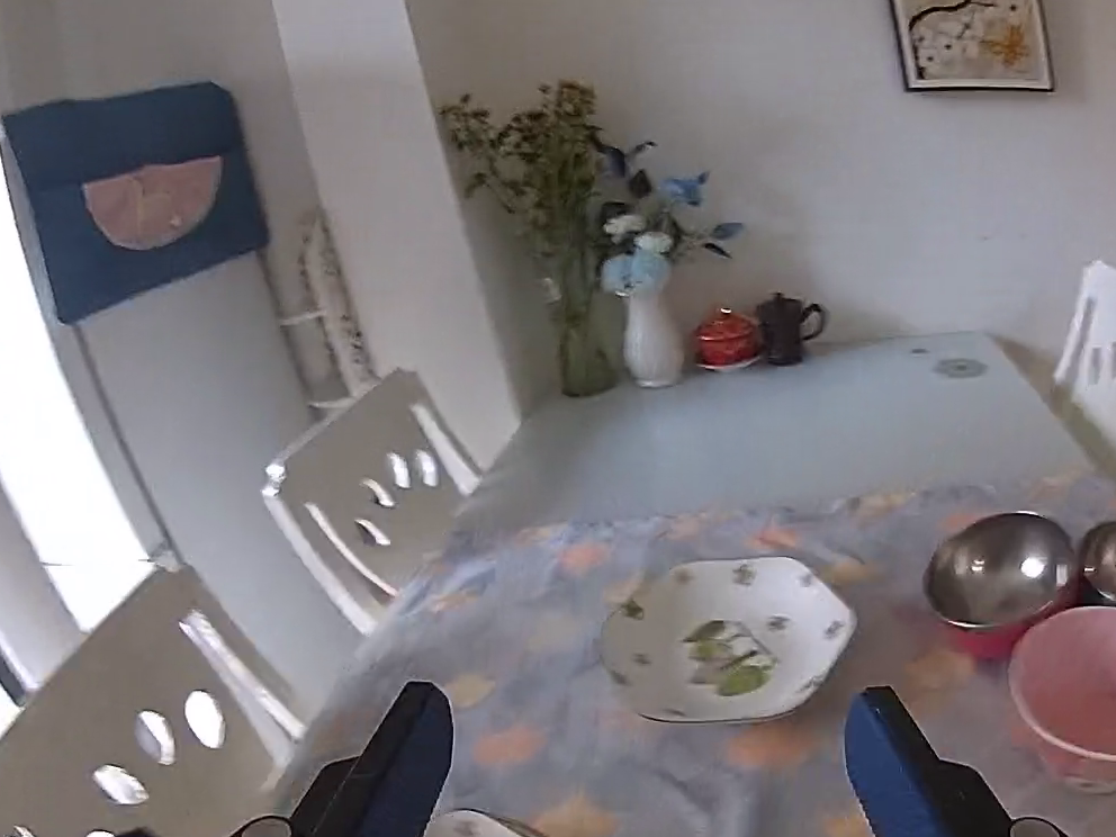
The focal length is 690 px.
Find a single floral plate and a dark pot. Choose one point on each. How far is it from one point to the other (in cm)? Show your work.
Single floral plate: pixel (730, 637), depth ≈ 56.3 cm
Dark pot: pixel (785, 326), depth ≈ 107.7 cm
Offset in the image plane ≈ 43.8 cm
Depth offset = 107.7 - 56.3 = 51.4 cm
Total distance = √(offset in the image plane² + depth offset²) = √(43.8² + 51.4²) = 67.5 cm
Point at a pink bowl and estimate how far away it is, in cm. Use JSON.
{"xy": [1112, 698], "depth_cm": 39.0}
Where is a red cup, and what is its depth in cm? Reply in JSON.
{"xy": [725, 339], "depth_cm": 109.1}
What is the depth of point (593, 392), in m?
1.177
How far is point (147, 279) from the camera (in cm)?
92.1
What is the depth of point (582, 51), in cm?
93.7
